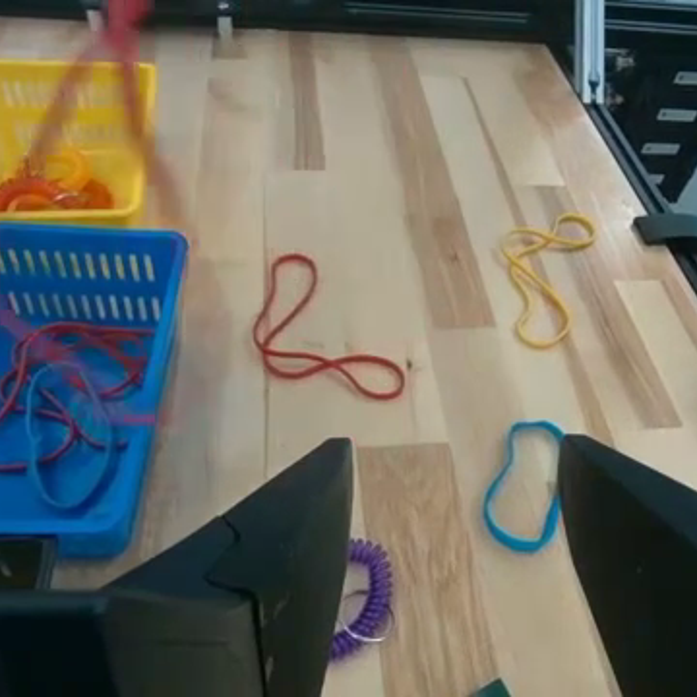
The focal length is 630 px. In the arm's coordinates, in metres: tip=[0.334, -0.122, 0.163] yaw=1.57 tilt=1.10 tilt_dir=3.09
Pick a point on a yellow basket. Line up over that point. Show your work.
Yellow basket: pixel (28, 134)
Spot straight below the gripper: below the image
Error right in the image ≈ -0.245 m
Error up in the image ≈ 0.320 m
Image right, in the arm's axes = (cos(yaw), sin(yaw)) = (cos(1.57), sin(1.57)) = (0.001, 1.000)
Image up, in the arm's axes = (-sin(yaw), cos(yaw)) = (-1.000, 0.001)
Move = error right × image right + error up × image up = -0.245 × (0.001, 1.000) + 0.320 × (-1.000, 0.001) = (-0.320, -0.245) m
Goal = tip + move = (0.334, -0.122) + (-0.320, -0.245) = (0.014, -0.367) m
Length of the move = √((-0.320)² + (-0.245)²) = 0.403 m
Already lined up (within 0.02 m)? 0.403 ≥ 0.02, so no
